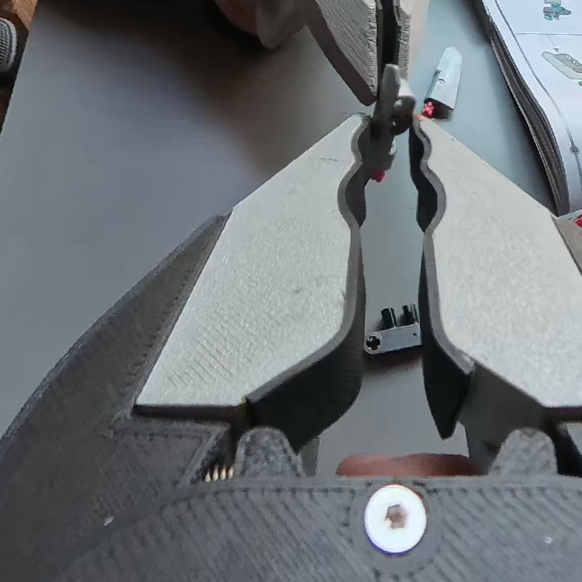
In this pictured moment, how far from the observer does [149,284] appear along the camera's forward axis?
89 mm

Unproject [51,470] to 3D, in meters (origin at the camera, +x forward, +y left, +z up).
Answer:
(0.070, 0.025, -0.018)

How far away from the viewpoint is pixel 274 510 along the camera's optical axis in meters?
0.06

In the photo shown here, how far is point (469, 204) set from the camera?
0.09 metres

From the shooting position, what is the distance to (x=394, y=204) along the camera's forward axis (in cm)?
21.1

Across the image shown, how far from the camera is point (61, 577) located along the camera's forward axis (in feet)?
0.19

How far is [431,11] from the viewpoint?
0.25 m

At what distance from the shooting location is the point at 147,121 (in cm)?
24.1

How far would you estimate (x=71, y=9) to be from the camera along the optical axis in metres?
0.27

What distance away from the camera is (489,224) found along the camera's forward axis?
8.8cm

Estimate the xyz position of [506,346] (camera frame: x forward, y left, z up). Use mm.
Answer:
(71, -31, -7)
